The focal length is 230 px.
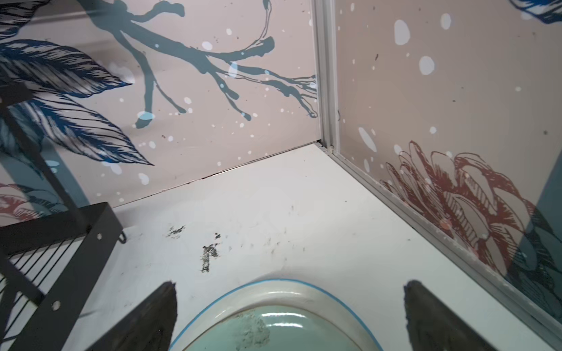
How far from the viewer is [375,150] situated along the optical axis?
46.0 cm

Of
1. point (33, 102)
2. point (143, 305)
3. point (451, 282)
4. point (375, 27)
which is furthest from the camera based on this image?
point (33, 102)

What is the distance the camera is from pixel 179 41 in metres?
0.44

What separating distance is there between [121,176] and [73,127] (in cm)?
11.9

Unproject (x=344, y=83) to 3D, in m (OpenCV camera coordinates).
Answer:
(0.142, -0.193, 0.493)

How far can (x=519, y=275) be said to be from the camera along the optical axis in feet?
0.90

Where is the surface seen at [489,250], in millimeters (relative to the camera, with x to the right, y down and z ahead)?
(280, 94, 299)

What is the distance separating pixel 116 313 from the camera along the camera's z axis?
0.30 m

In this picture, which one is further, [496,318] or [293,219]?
[293,219]

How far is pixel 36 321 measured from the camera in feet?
0.77

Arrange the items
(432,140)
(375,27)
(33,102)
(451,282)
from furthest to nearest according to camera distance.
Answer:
(33,102), (375,27), (432,140), (451,282)

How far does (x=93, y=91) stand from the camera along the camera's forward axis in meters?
0.44

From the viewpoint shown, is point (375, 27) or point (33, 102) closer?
point (375, 27)

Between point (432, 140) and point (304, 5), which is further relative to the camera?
point (304, 5)

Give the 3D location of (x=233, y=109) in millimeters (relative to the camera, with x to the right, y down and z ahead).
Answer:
(-109, -146, 529)

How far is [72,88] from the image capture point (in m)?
0.43

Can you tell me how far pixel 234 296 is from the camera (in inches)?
9.83

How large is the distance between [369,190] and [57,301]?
0.45m

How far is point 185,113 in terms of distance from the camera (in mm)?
503

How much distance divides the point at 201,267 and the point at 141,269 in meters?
0.09

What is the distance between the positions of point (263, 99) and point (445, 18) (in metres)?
0.37

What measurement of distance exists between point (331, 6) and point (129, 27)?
385 mm

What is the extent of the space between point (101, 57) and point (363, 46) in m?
0.47
